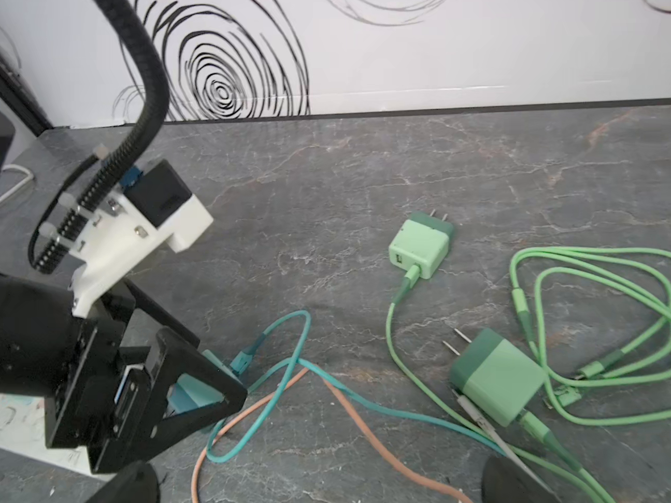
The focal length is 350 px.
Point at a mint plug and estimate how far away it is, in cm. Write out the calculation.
Location: (419, 248)
Opposite edges: (408, 269), (434, 217)
Size in the image = √((434 − 408)² + (269 − 217)²) = 58 px
Actual size ≈ 4.9 cm
Distance from the camera = focal length × actual size / size in the image = 350 × 4.9 / 58 = 29.6 cm
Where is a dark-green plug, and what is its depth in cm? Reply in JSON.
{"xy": [497, 377], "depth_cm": 22.4}
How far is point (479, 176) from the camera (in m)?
0.358
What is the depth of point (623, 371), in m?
0.225
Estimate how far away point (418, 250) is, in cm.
29.5
